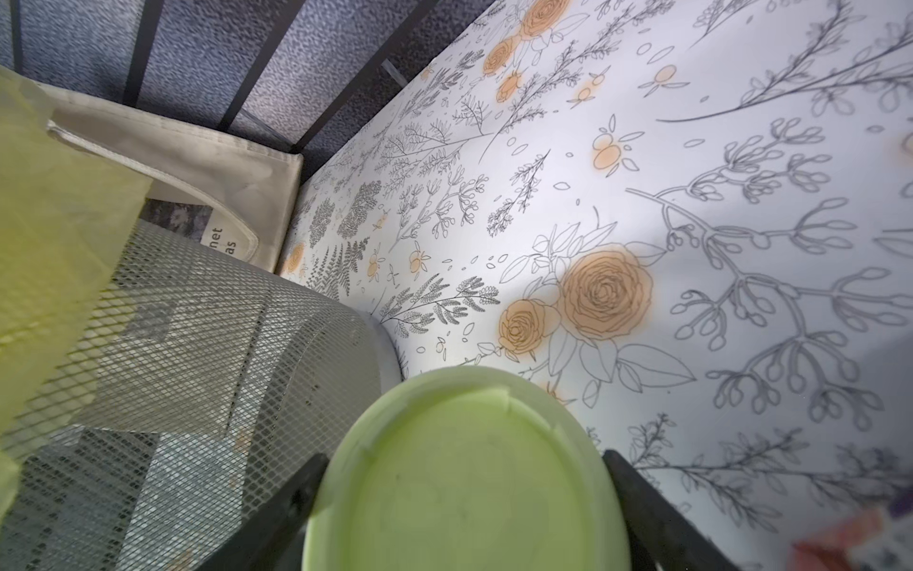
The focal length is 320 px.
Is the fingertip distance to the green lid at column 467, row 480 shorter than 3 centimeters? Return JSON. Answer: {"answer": true}
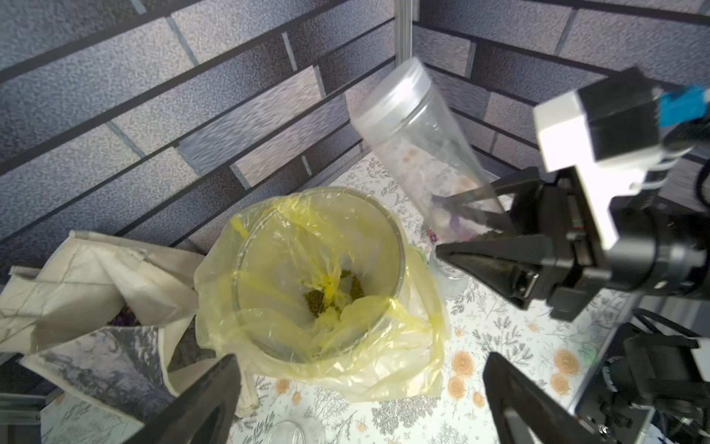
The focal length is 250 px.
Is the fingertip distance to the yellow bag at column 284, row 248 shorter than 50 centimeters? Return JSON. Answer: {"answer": true}
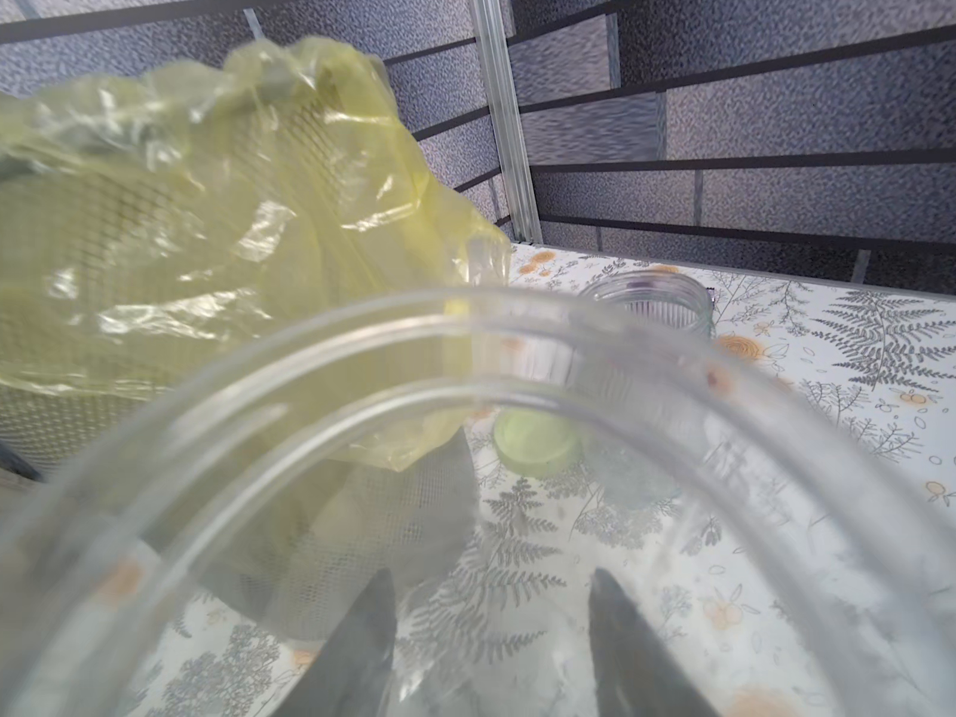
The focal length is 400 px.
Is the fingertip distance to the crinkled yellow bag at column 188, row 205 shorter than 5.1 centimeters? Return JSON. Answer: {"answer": false}
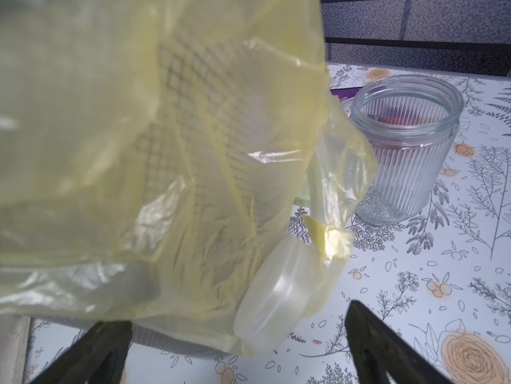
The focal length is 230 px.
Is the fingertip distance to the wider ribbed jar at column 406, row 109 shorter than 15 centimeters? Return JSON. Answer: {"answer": false}
